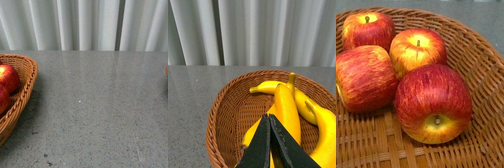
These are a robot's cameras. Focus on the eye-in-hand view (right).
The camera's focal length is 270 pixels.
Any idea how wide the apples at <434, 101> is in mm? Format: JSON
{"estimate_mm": 66}
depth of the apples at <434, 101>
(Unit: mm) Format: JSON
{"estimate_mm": 221}
